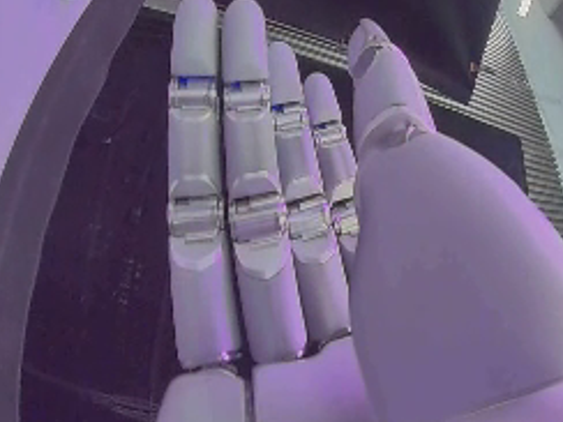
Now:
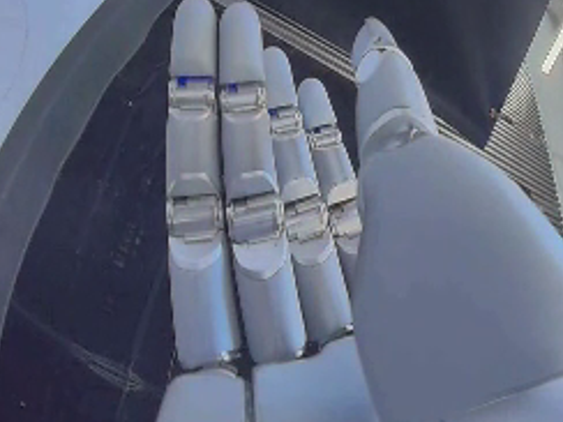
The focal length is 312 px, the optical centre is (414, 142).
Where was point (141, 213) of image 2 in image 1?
[137, 246]
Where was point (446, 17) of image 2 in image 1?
out of view
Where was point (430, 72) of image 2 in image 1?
[404, 38]
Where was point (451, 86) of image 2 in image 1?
[427, 47]
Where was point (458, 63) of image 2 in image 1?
[431, 23]
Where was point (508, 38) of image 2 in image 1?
out of view
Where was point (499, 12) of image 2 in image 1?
out of view
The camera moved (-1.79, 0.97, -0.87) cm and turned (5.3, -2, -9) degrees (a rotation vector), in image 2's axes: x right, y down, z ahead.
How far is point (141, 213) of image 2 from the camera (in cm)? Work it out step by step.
Same point in image 1: (137, 246)
Lens distortion: too large to triangulate
Estimated depth ≈ 60.9 cm
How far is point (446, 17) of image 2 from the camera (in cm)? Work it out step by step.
Same point in image 1: out of view, so can't triangulate
Estimated depth ≈ 128.6 cm
